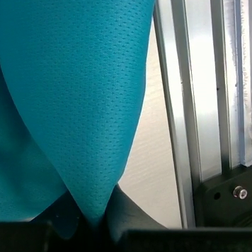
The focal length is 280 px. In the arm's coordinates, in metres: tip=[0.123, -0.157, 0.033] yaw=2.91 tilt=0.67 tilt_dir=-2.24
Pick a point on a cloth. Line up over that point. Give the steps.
Cloth: at (79, 110)
Going straight down, the gripper lands at: (79, 155)
Error right in the image ≈ -0.017 m
Error up in the image ≈ 0.043 m
Image right, in the arm's axes = (cos(yaw), sin(yaw)) = (cos(2.91), sin(2.91)) = (-0.973, 0.230)
Image up, in the arm's axes = (-sin(yaw), cos(yaw)) = (-0.230, -0.973)
Move = error right * image right + error up * image up = -0.017 * (-0.973, 0.230) + 0.043 * (-0.230, -0.973) = (0.007, -0.046) m
Target = tip + move = (0.123, -0.157) + (0.007, -0.046) = (0.130, -0.203) m
Length of the move = sqrt(0.007^2 + (-0.046)^2) = 0.047 m
Lined up to begin with (within 0.02 m)? 0.047 >= 0.02, so no
